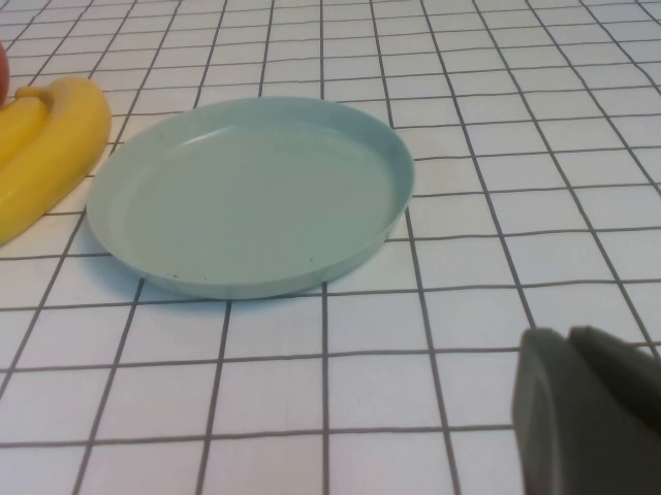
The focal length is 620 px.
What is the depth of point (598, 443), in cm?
7.8
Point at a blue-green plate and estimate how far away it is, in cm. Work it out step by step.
Pixel: (255, 196)
Edges: (89, 218), (412, 178)
Size in the image = sqrt((412 - 89)^2 + (218 - 178)^2) = 325 px
True size: about 19.3 cm
Depth = focal length * true size / size in the image = 620 * 19.3 / 325 = 36.8 cm
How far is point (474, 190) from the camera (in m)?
0.402
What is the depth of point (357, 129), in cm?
44.2
